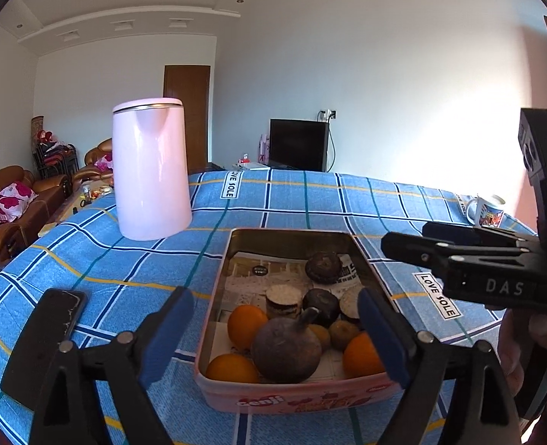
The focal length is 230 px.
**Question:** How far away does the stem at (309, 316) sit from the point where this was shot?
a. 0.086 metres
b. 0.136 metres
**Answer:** b

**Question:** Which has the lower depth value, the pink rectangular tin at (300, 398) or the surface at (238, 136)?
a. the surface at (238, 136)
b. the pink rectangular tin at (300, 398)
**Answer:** b

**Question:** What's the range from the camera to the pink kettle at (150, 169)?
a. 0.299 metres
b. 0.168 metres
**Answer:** a

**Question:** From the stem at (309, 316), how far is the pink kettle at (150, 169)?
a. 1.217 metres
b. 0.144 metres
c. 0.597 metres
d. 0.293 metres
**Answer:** d

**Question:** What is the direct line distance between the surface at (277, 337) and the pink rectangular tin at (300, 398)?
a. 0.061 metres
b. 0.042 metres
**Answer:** b

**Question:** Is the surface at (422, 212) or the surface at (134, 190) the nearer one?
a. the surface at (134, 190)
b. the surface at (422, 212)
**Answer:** a

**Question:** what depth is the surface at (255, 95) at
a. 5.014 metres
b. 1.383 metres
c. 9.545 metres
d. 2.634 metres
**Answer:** d

